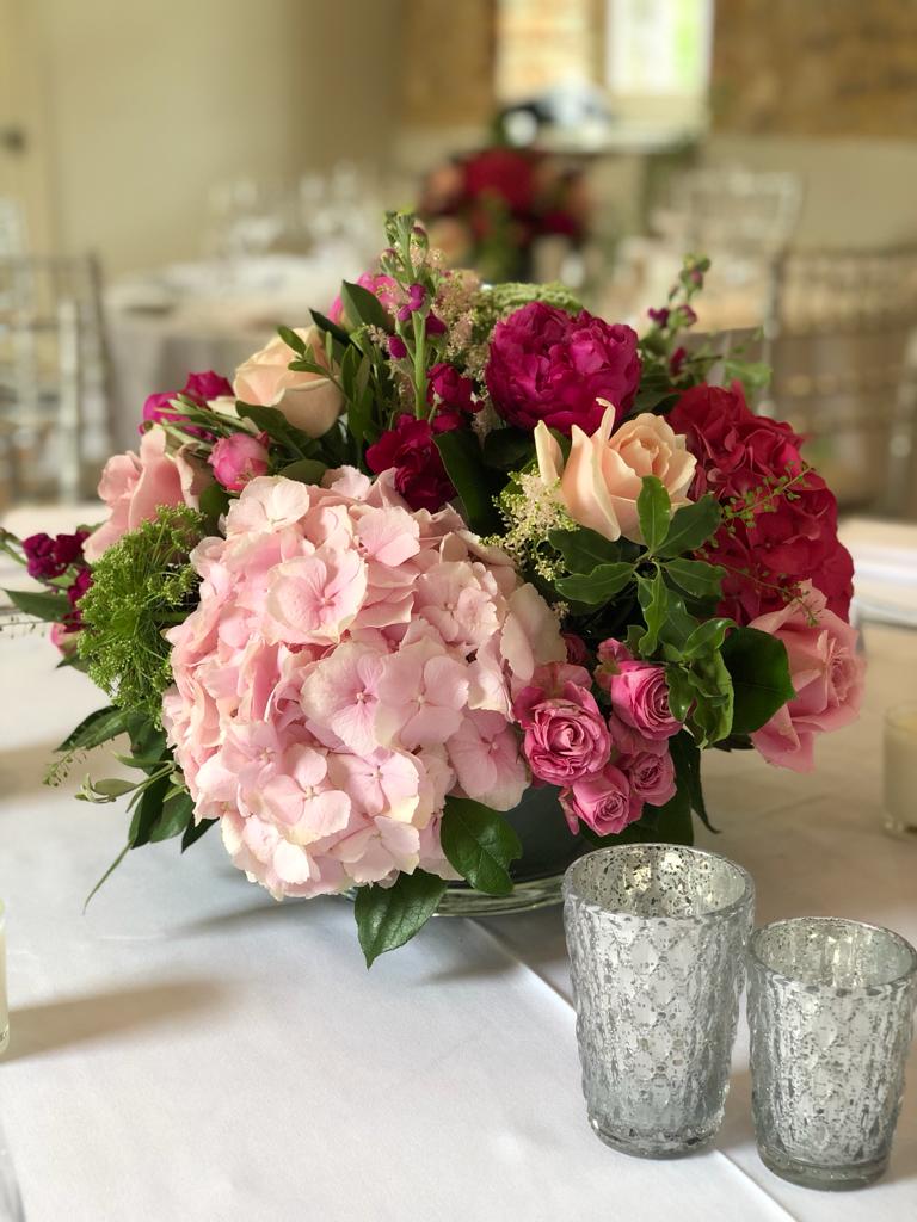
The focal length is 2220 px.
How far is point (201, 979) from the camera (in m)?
1.05
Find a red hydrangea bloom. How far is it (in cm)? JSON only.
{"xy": [779, 517], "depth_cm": 103.1}
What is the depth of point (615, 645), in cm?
99.2
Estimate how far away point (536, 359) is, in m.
1.02
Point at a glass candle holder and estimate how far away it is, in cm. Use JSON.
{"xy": [657, 988], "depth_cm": 88.3}
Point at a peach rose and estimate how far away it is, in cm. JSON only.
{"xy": [614, 470], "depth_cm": 97.5}
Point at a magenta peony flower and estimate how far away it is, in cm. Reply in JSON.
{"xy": [560, 368], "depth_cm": 101.0}
